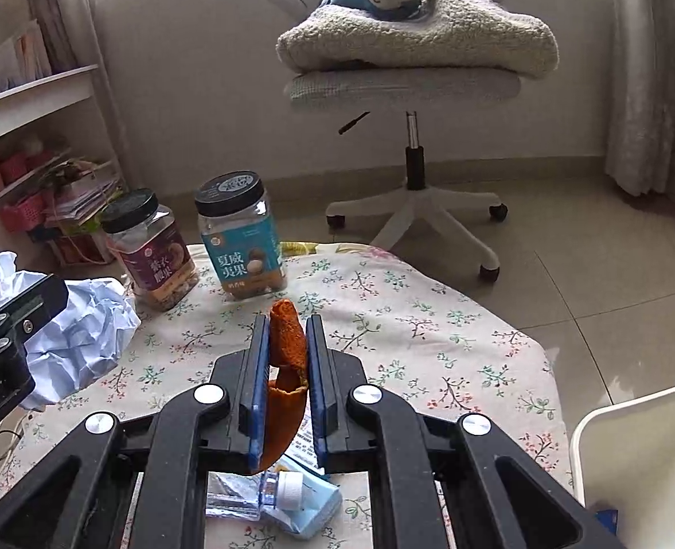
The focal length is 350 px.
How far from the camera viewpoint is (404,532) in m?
0.047

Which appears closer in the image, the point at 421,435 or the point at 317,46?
the point at 421,435

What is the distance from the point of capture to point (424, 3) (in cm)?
54.4

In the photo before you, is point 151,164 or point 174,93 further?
point 151,164

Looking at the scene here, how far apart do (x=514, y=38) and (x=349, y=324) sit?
53.9 centimetres

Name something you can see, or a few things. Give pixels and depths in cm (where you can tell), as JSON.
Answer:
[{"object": "curled orange peel", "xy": [286, 382], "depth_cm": 10.8}, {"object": "white bin", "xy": [652, 474]}, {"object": "blue printed packet", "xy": [313, 508], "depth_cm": 22.9}, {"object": "floral tablecloth", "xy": [405, 336], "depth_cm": 39.8}, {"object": "white cap", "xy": [291, 488], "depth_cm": 22.0}, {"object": "grey office chair", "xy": [411, 95], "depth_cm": 55.5}]

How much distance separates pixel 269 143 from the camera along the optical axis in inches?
48.89

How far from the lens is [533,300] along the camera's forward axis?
0.754m

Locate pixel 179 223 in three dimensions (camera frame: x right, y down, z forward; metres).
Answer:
(-0.629, -0.199, 1.308)

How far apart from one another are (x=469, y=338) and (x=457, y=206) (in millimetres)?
671

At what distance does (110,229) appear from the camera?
16.04 inches

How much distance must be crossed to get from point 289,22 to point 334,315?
1050mm

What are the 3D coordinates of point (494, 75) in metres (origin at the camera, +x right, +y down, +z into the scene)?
(0.294, -0.340, 0.514)

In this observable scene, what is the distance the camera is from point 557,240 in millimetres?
919

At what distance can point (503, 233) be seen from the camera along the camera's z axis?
3.229 ft

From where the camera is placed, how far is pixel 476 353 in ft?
1.201

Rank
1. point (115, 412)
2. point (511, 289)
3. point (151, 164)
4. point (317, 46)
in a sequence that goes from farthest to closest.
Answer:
point (151, 164) → point (511, 289) → point (317, 46) → point (115, 412)

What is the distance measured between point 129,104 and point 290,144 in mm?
687
